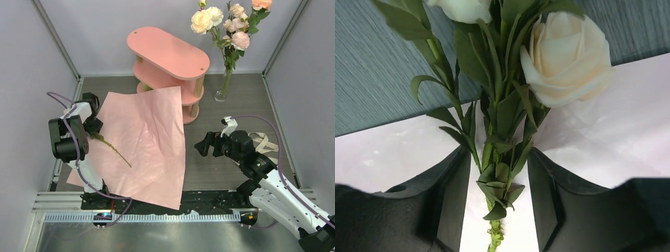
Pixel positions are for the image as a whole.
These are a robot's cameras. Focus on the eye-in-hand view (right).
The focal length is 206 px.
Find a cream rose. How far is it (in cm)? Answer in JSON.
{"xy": [565, 58], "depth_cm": 8.9}
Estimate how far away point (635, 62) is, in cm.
11.5
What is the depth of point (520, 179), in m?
0.17
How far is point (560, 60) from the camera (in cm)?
8.9
